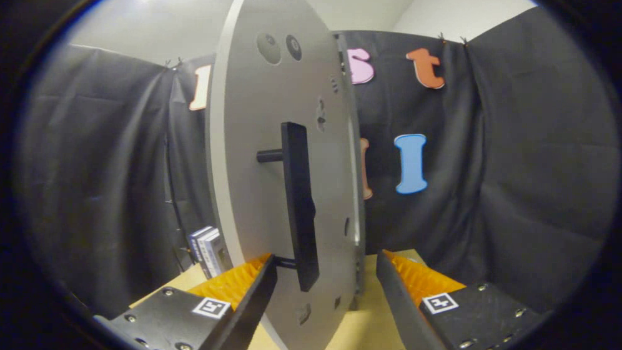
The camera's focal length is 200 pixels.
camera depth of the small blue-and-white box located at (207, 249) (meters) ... 0.696
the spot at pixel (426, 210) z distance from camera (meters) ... 0.882
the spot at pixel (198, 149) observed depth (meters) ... 0.944
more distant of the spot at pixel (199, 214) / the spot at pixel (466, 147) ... spot at pixel (199, 214)
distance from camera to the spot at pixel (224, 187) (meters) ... 0.136
